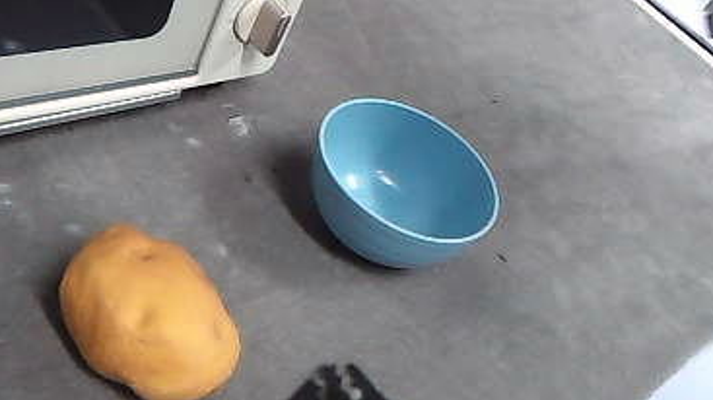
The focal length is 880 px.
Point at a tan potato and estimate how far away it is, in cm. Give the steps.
Position in the image: (152, 327)
Edge pixels: (97, 235), (195, 398)
Apparent size = sqrt((195 - 97)**2 + (398 - 235)**2) = 190 px
Actual size ~ 8.9 cm
Depth = focal length * actual size / apparent size = 880 * 8.9 / 190 = 41.2 cm
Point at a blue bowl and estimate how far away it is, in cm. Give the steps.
Position in the image: (407, 195)
Edge pixels: (327, 115), (462, 249)
Apparent size = sqrt((462 - 327)**2 + (249 - 115)**2) = 190 px
Actual size ~ 11.8 cm
Depth = focal length * actual size / apparent size = 880 * 11.8 / 190 = 54.7 cm
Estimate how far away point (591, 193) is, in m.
0.699
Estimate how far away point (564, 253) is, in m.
0.631
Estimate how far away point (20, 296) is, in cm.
42.8
